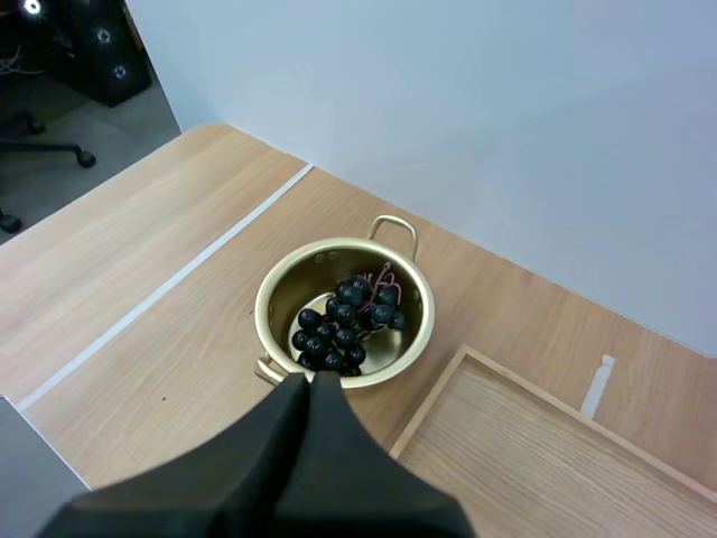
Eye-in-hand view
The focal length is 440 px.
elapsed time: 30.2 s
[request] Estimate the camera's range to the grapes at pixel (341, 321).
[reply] Around 403 mm.
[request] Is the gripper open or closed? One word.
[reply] Closed
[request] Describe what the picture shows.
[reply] A dark gripper points toward a gold-coloured two-handled pot holding dark grapes on a wooden table, with a wooden tray to the right and a pale wall or panel behind.
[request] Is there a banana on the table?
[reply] No, there's no banana on the table.
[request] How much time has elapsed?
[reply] 30.2 s have elapsed.
